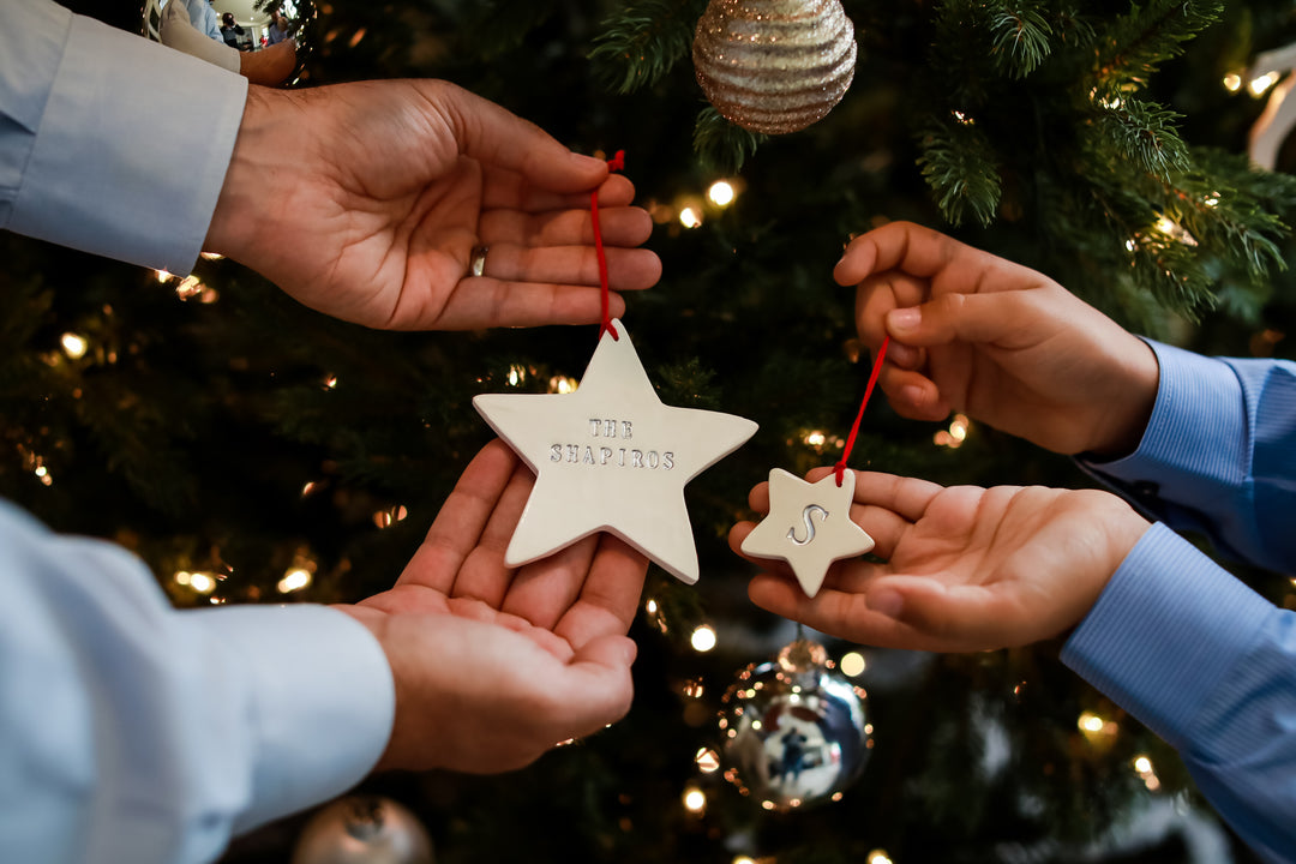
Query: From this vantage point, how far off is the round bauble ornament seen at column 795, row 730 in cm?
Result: 46.3 cm
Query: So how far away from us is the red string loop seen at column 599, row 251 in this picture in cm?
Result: 46.0 cm
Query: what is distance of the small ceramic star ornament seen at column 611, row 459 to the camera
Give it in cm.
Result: 45.8 cm
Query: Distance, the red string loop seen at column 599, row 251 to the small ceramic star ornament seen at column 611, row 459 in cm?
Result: 8.1 cm
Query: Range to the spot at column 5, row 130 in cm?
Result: 42.1 cm
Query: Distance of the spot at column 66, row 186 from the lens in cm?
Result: 43.2 cm
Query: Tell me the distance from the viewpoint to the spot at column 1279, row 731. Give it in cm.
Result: 39.0 cm
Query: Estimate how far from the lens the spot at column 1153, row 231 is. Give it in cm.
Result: 42.7 cm
